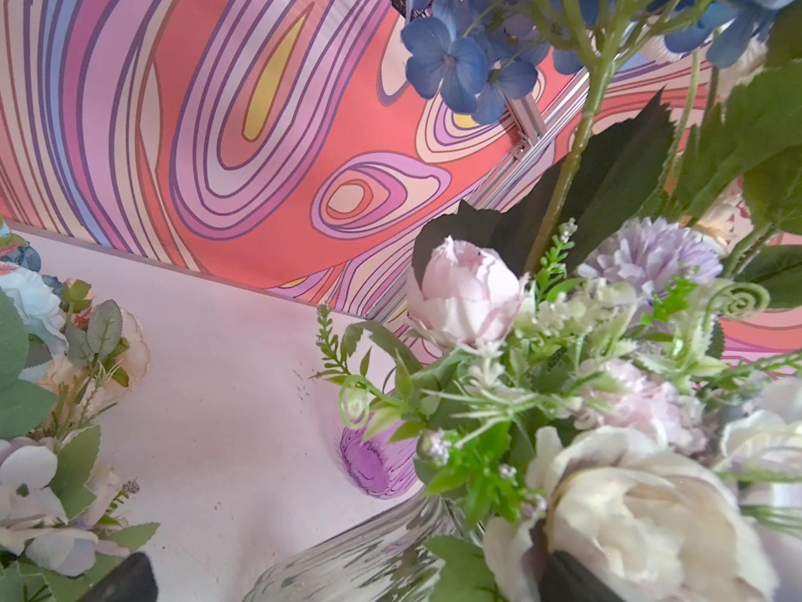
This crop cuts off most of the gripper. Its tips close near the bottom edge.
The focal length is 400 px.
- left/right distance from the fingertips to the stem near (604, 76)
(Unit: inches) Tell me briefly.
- Maybe 4.5 inches to the right.
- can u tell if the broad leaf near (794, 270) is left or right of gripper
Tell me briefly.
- Should be right.
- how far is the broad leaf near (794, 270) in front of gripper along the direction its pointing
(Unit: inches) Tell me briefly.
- 4.7 inches more.
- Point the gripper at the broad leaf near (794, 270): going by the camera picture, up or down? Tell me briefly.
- That's a move up.
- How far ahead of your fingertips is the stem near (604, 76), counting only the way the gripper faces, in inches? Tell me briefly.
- 5.6 inches ahead.
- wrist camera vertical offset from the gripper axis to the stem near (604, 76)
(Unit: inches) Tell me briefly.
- Go 4.3 inches up.
